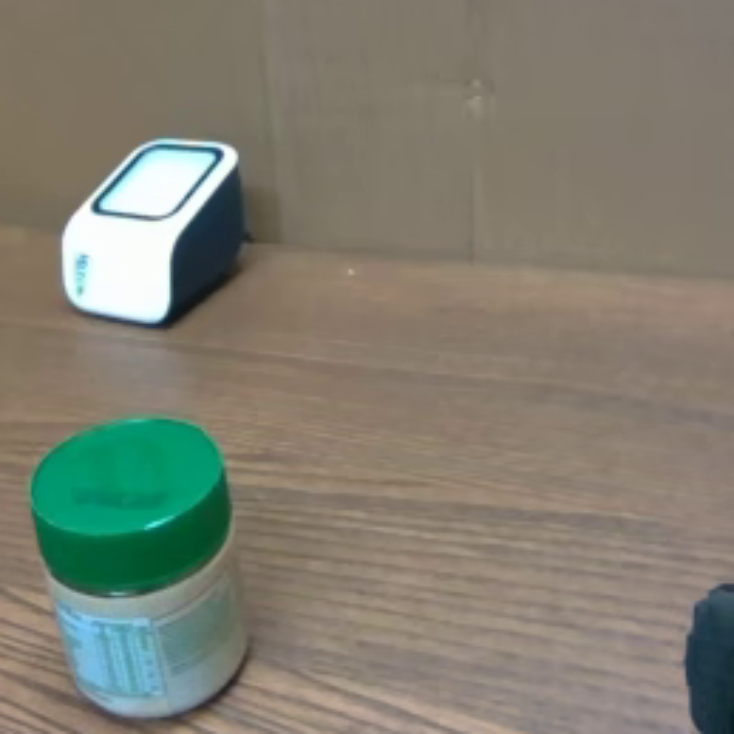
Which side of the frame, right or left, holds the green-lidded jar located at column 128, row 483?
Answer: left
If a second camera were placed far out along the first camera's view direction, facing back at it, which object would it see as closer, the green-lidded jar located at column 128, row 483 or the small white scanner located at column 154, row 236?
Answer: the small white scanner
To slide the small white scanner located at column 154, row 236 toward the centre of the photo, which side of it should you push on, left or right?
Answer: left
If a level laser beam moves upward across the image from its bottom, which of the green-lidded jar located at column 128, row 483 or the small white scanner located at column 154, row 236 does it cross first?
Answer: the green-lidded jar
